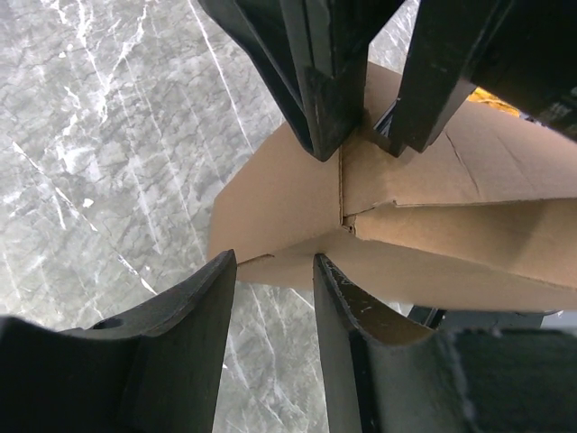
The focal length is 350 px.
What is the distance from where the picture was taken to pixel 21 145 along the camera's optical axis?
0.237 m

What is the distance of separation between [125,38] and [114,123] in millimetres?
84

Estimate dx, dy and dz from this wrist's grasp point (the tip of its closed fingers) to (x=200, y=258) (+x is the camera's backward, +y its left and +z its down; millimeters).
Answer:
(-119, 60, 12)

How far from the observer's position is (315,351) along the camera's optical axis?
28.7cm

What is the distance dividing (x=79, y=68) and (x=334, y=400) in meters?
0.300

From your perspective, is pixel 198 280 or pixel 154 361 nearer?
pixel 154 361

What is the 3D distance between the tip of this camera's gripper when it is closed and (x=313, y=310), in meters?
0.161

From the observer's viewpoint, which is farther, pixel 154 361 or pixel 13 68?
pixel 13 68

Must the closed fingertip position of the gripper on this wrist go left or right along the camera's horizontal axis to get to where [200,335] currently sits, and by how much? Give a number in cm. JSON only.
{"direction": "left", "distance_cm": 1.7}

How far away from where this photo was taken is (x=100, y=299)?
0.754 ft

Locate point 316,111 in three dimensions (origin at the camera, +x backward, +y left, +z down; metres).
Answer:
(-0.089, -0.007, -0.027)

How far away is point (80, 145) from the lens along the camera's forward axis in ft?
0.834

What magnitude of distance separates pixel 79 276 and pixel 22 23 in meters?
0.198

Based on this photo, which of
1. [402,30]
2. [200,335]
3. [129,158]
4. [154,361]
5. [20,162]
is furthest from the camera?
[402,30]

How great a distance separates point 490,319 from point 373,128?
347 mm

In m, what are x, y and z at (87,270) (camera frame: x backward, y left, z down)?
(-0.232, 0.132, 0.034)

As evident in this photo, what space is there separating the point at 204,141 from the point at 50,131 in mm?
111

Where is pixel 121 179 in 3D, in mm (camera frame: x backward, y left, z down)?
(-260, 123, -29)

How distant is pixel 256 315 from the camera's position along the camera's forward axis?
10.77 inches

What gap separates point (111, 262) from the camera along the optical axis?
239 mm

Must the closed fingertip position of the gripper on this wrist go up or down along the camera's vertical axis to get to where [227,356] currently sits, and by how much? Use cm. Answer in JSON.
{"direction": "down", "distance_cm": 8.2}

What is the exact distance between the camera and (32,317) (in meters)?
0.211

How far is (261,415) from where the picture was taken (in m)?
0.252

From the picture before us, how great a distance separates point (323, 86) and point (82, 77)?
10.43 inches

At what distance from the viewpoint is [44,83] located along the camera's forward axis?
0.256m

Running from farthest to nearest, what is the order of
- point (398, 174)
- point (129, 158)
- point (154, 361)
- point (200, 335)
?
point (129, 158) > point (398, 174) > point (200, 335) > point (154, 361)

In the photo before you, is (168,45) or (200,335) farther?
(168,45)
